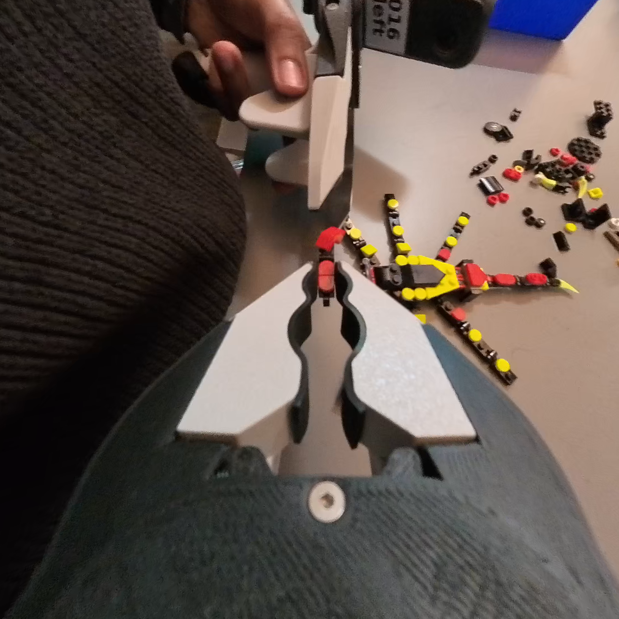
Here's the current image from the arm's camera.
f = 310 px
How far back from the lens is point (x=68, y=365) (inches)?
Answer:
It's roughly 4.3 inches from the lens.
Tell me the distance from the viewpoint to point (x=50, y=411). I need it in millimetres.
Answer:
125 millimetres from the camera.
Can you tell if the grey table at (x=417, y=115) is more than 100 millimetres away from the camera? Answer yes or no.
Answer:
yes
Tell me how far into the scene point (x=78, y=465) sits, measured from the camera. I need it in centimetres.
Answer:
Point (x=78, y=465) sits about 14.4 centimetres away.
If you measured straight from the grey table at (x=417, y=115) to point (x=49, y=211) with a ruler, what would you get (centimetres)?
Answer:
Roughly 30.4 centimetres in a straight line.
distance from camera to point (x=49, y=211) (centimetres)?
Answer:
Somewhere near 9.6 centimetres.
